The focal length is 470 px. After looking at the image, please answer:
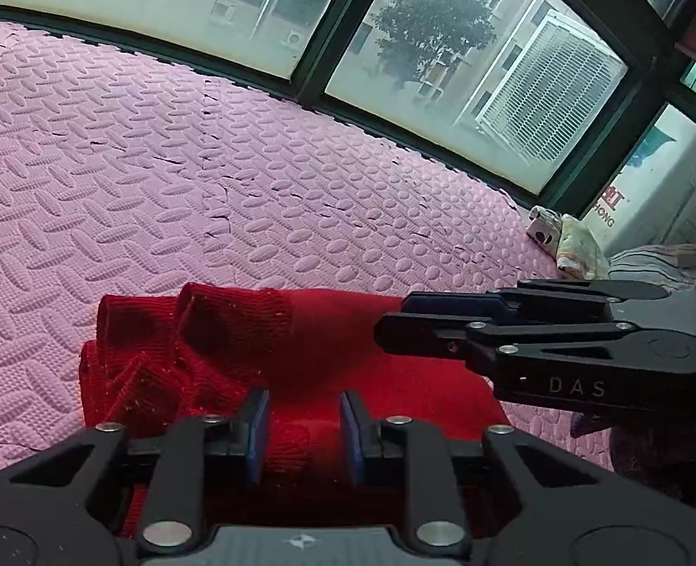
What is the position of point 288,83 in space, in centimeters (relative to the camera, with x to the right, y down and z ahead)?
(-8.9, -31.7, 69.3)

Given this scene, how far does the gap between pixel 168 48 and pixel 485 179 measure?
0.63 meters

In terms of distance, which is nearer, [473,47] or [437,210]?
[437,210]

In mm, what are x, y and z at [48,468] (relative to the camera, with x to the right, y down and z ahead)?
(-55, 35, 68)

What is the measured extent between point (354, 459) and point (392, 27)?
0.73 meters

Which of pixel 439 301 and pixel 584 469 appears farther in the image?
pixel 439 301

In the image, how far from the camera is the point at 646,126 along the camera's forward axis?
33.35 inches

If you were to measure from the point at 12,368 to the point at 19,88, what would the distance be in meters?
0.34

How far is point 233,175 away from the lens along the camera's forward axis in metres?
0.43

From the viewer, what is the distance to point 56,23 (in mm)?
503

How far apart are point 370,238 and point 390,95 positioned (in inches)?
16.19

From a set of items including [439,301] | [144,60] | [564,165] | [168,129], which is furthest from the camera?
[564,165]

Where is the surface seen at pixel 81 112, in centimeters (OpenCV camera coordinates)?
(-25.5, -16.8, 37.9)

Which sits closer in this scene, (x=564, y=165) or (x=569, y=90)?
(x=569, y=90)

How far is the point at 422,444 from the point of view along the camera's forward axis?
90mm

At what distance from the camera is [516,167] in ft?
3.08

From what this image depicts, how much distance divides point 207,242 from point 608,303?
270 mm

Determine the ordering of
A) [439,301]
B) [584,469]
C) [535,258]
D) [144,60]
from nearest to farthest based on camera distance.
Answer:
[584,469], [439,301], [144,60], [535,258]

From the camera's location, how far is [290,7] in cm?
61.9

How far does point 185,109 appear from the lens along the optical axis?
48.2cm

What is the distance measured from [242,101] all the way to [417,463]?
1.922 feet

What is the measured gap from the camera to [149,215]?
1.060 ft

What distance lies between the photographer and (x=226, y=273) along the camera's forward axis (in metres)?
0.32
